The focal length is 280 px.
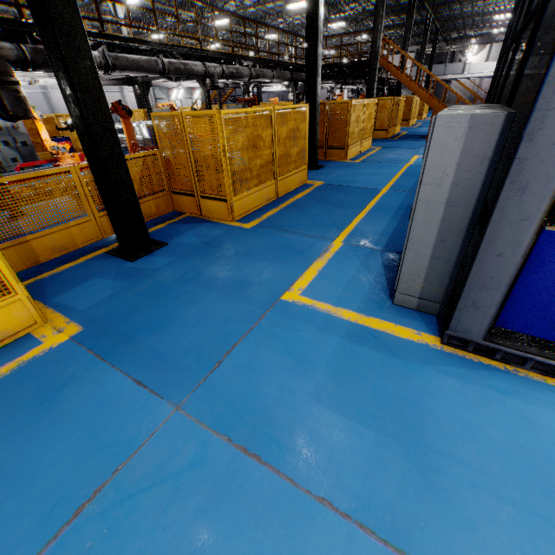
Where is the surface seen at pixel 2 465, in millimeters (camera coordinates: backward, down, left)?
(-2215, 1498, 2198)

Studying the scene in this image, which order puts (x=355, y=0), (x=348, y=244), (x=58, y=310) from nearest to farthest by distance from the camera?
(x=58, y=310), (x=348, y=244), (x=355, y=0)

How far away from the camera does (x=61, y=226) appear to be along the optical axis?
528cm

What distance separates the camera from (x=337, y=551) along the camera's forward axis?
5.62 ft

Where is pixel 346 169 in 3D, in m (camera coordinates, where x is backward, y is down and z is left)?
(-10.75, -4.18, -2.67)

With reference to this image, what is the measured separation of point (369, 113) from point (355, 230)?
10.8 m

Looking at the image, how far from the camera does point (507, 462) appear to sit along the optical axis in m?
2.08

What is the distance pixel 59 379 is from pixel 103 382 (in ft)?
1.65

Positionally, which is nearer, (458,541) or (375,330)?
(458,541)

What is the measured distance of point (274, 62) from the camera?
14.9 m

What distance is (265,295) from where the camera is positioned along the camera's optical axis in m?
4.01

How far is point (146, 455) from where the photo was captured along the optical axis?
2230 millimetres

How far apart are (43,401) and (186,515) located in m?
1.87

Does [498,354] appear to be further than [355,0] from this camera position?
No

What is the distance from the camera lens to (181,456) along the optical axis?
221 cm

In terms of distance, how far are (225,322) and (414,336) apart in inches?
90.1

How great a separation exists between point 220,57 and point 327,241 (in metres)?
11.2

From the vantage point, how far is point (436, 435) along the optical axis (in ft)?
7.44

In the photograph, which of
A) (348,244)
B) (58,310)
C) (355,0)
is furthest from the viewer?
(355,0)

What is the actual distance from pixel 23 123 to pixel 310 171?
14.3 meters

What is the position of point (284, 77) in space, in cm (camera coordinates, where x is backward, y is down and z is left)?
(-1511, -1088, -40)

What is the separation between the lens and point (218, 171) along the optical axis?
19.9ft

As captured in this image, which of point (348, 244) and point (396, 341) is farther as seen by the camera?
point (348, 244)
